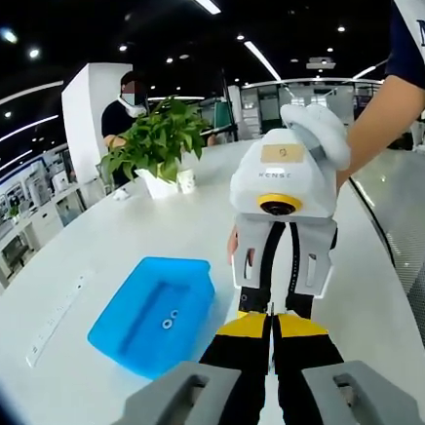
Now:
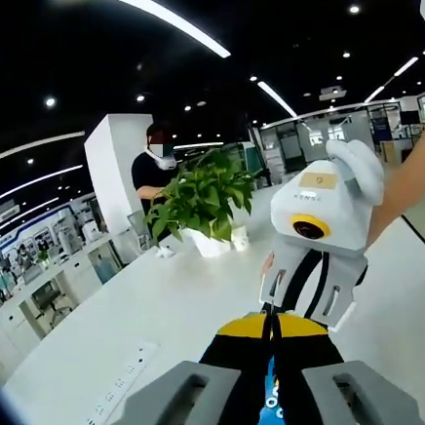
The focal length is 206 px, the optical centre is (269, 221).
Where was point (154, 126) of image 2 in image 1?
[129, 75]
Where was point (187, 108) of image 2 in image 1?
[169, 60]
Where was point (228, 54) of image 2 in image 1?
[218, 11]
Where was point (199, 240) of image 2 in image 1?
[149, 181]
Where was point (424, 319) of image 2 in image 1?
[338, 271]
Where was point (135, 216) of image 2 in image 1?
[103, 165]
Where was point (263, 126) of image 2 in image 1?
[245, 85]
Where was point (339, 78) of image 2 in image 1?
[330, 50]
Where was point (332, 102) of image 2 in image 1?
[319, 72]
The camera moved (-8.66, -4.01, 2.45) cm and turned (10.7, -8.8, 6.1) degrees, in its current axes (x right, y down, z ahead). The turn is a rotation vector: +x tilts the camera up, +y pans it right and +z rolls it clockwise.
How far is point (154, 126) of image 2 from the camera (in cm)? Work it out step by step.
In image 1: (129, 75)
Lens distortion: too large to triangulate
Depth ~ 120.2 cm
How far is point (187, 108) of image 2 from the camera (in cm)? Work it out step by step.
In image 1: (169, 60)
Lens distortion: too large to triangulate
Depth ~ 349.8 cm
